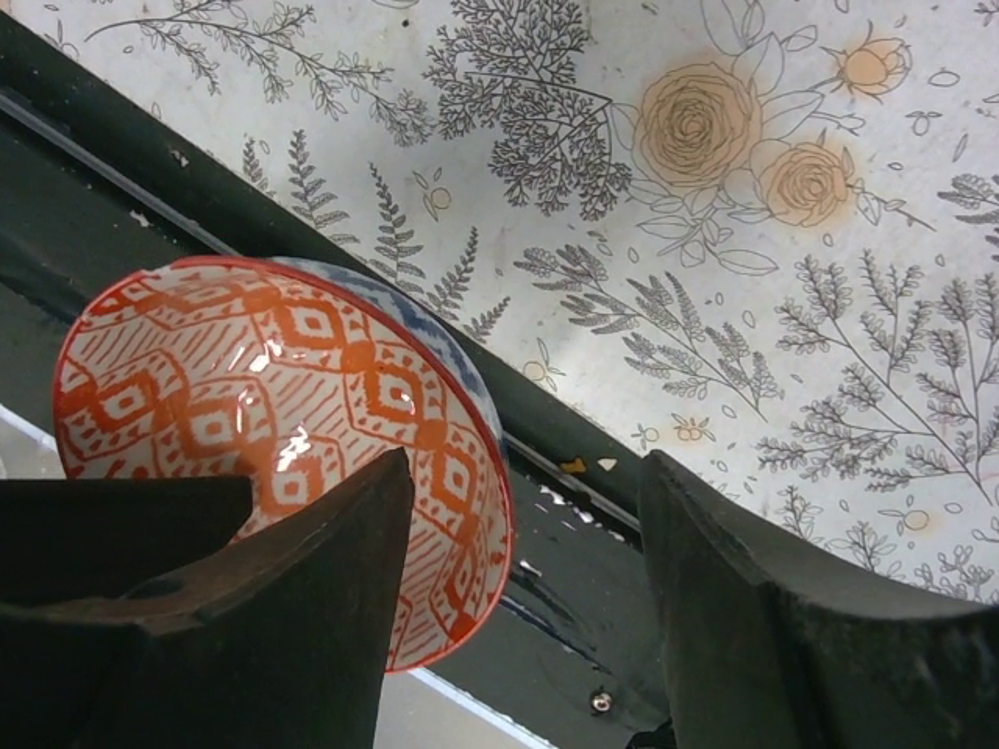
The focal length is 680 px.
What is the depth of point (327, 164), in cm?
24.4
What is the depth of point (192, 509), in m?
0.185
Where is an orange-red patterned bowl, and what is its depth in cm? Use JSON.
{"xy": [236, 370], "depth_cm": 18.9}
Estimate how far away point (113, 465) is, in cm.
17.8
